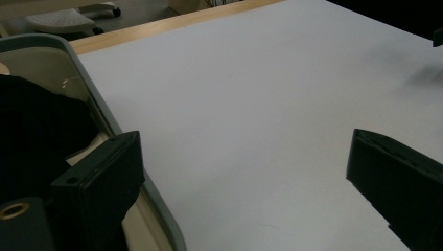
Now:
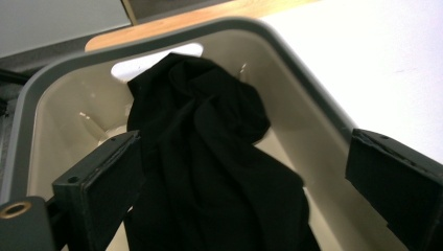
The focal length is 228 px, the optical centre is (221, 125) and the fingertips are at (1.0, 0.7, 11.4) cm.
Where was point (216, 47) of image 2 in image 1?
[24, 65]
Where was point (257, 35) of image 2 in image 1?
[60, 50]
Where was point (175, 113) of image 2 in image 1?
out of view
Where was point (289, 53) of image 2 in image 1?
[76, 63]
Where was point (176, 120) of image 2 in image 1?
out of view
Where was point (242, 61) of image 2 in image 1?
[61, 76]
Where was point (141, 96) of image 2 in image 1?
out of view
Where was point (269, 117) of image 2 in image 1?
[96, 125]
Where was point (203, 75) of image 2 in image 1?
[8, 91]
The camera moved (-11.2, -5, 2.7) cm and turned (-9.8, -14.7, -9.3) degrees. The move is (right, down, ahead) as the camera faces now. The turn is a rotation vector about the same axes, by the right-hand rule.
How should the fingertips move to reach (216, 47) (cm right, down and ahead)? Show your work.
Same point in image 1: (24, 65)
Lens distortion: small
With the camera's turn undone = (24, 65) rotated by (9.8, 14.7, 9.3) degrees = (113, 10)
Disparity in x = 113 - 216 = -103 px
Pixels from centre = 113 - 221 = -108 px
Depth = (focal length * move right - pixels from centre * move ahead) / disparity = (228 * (-11.2) - (-108) * 2.7) / (-103) = (-2553.6 - (-291.6)) / (-103) = -2262 / (-103) = 22.0 cm
Right of the camera = (x - centre x) * depth / focal length = (216 - 221) * 22.0 / 228 = -0.5 cm
Down from the camera = (y - centre y) * depth / focal length = (47 - 125) * 22.0 / 228 = -7.5 cm
Offset = (right, down, depth) - fingertips = (-0.5, -7.5, 22.0) - (1.0, 0.7, 11.4) = (-1.5, -8.2, 10.6) cm
Would closing now pinch that exact spot? no
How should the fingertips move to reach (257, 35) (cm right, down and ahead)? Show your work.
Same point in image 1: (60, 50)
Lens distortion: small
With the camera's turn undone = (60, 50) rotated by (9.8, 14.7, 9.3) degrees = (143, -3)
Disparity in x = 143 - 257 = -114 px
Pixels from centre = 143 - 221 = -78 px
Depth = (focal length * move right - pixels from centre * move ahead) / disparity = (228 * (-11.2) - (-78) * 2.7) / (-114) = (-2553.6 - (-210.6)) / (-114) = -2343 / (-114) = 20.6 cm
Right of the camera = (x - centre x) * depth / focal length = (257 - 221) * 20.6 / 228 = 3.3 cm
Down from the camera = (y - centre y) * depth / focal length = (35 - 125) * 20.6 / 228 = -8.1 cm
Offset = (right, down, depth) - fingertips = (3.3, -8.1, 20.6) - (1.0, 0.7, 11.4) = (2.3, -8.8, 9.2) cm
Would closing now pinch that exact spot? no
